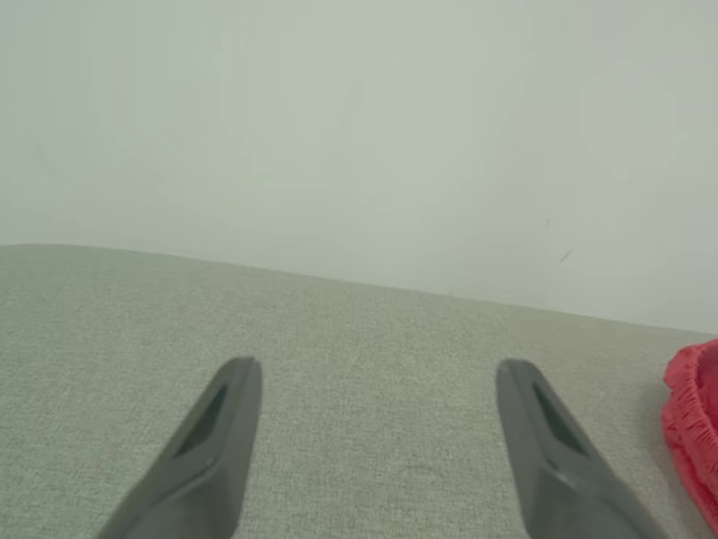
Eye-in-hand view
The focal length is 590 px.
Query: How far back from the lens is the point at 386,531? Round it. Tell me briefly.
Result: The point at 386,531 sits 9 in from the camera.
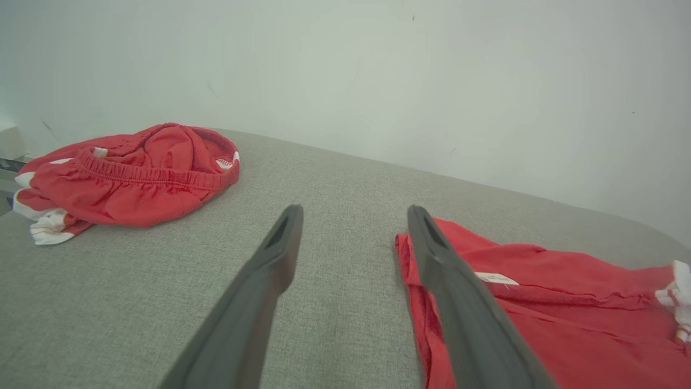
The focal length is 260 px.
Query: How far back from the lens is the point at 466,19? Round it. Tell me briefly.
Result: The point at 466,19 sits 20 in from the camera.
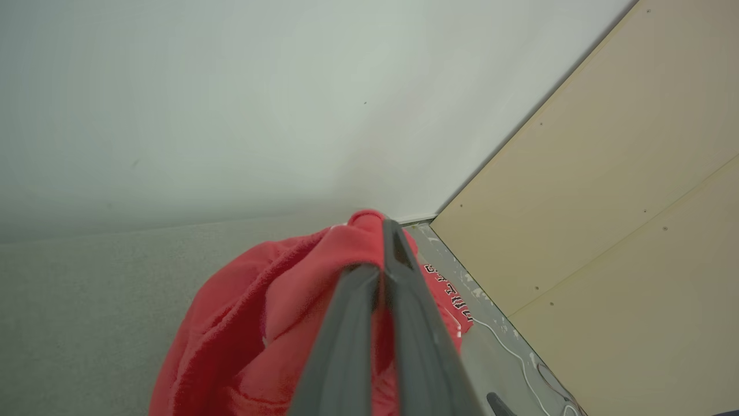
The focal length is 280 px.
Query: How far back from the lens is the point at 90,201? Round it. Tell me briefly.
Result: The point at 90,201 sits 17 in from the camera.
